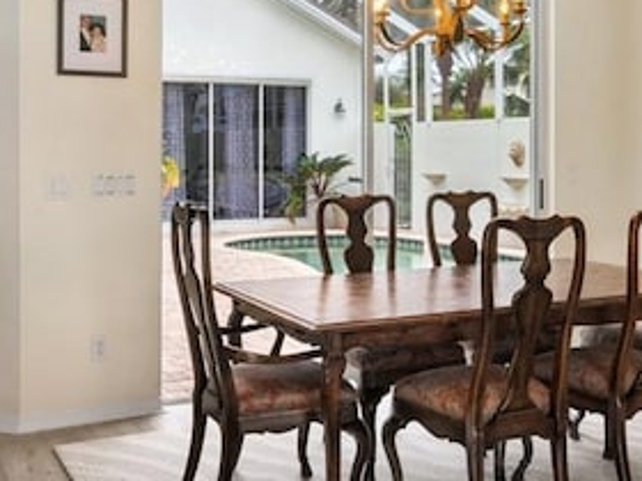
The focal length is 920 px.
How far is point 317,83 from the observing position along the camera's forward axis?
556cm

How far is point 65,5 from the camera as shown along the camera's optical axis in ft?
13.9

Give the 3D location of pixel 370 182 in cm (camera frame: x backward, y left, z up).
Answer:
(-523, -28, 34)

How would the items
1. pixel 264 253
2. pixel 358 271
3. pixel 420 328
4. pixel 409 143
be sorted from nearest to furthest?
pixel 420 328 < pixel 358 271 < pixel 409 143 < pixel 264 253

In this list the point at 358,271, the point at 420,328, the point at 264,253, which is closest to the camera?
the point at 420,328

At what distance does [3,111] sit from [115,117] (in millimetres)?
504

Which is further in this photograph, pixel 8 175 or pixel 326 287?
pixel 8 175

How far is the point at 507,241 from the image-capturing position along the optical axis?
224 inches

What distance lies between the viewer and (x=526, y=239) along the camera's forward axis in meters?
2.76

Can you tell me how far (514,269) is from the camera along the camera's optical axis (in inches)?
179

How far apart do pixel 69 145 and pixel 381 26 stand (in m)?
1.70

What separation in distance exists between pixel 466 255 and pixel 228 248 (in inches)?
103

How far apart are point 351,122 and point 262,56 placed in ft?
2.85

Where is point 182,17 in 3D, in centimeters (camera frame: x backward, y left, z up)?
(-504, 77, 124)

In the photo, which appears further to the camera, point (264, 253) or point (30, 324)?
point (264, 253)

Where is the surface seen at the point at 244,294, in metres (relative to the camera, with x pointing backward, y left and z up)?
(-3.47, 0.28, -0.19)

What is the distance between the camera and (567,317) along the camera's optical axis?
9.73ft

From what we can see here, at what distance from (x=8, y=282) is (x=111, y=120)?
88 cm

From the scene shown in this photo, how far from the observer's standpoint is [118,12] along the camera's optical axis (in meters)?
4.37

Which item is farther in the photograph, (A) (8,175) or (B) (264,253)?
(B) (264,253)

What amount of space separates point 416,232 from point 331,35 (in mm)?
1288

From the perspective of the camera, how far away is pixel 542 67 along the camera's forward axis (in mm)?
5587

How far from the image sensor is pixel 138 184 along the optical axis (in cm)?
453
